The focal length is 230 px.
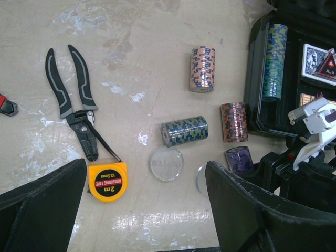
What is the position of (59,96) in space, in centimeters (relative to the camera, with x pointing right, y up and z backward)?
(-15.8, 4.4, -32.1)

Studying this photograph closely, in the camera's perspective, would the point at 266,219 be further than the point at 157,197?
No

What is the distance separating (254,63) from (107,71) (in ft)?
0.854

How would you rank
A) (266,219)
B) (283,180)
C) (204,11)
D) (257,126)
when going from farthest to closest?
(204,11)
(257,126)
(283,180)
(266,219)

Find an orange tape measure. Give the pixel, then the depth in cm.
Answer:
(107,181), 32.6 cm

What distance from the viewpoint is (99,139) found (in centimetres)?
34.0

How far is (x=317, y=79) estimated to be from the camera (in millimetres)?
463

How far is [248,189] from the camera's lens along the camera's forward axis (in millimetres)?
95

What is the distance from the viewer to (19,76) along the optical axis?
31.5cm

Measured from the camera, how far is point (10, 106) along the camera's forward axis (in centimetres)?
30.3

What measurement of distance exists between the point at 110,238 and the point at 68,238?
258 millimetres

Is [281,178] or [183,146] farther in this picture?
[183,146]

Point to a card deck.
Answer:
[319, 60]

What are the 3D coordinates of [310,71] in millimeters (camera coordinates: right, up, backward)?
(280, 107, -456)

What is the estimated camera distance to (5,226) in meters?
0.066

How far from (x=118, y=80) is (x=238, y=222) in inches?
12.24

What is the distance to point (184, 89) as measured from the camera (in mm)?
397

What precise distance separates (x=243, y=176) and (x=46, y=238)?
31.3 centimetres

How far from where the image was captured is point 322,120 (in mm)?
246
